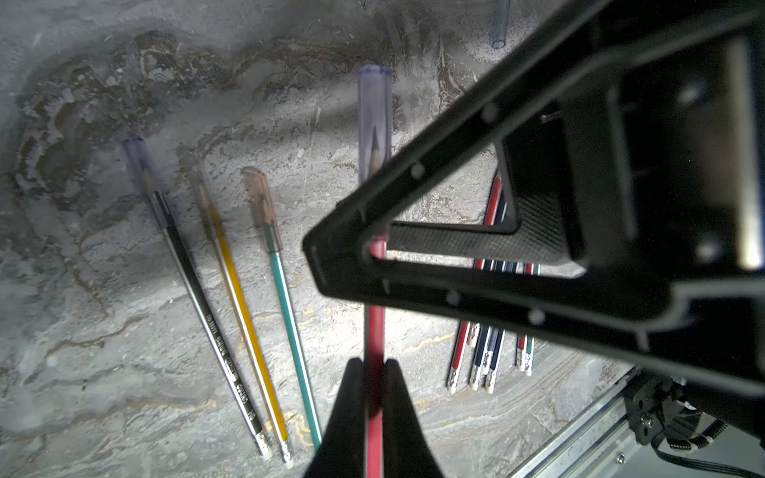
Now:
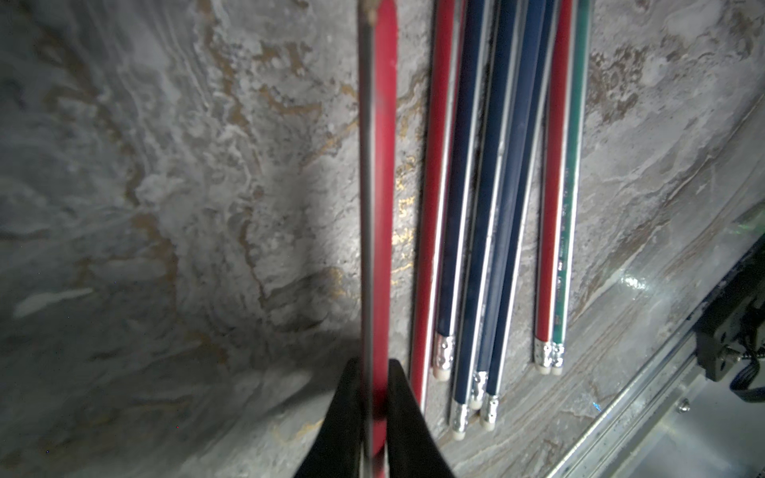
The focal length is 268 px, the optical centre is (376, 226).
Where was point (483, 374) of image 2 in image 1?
[490, 353]
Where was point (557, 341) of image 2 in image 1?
[529, 352]
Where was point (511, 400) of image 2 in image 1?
[502, 386]
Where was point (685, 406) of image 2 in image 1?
[621, 459]
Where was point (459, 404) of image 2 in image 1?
[477, 366]
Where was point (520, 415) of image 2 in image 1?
[506, 401]
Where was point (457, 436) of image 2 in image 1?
[473, 388]
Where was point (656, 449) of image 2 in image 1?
out of view
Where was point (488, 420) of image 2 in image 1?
[489, 386]
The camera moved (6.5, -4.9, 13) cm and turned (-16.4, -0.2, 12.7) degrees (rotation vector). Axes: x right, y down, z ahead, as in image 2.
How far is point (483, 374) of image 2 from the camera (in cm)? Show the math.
Same point in image 1: (490, 353)
Lens distortion: small, but non-square pixels can throw off triangulation
Estimated depth ~ 11.5 cm
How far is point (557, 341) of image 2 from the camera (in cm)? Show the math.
Same point in image 1: (529, 352)
Lens distortion: small
Corrected for the turn = (529, 352) rotated by (16.4, 0.2, -12.7) degrees = (534, 235)
Disparity in y = 235 - 341 = -106 px
Pixels from centre = 235 - 226 = 9 px
Depth = (focal length * move down - pixels from centre * move ahead) / disparity = (268 * (-4.9) - 9 * 13) / (-106) = (-1313.2 - 117) / (-106) = -1430.2 / (-106) = 13.5 cm
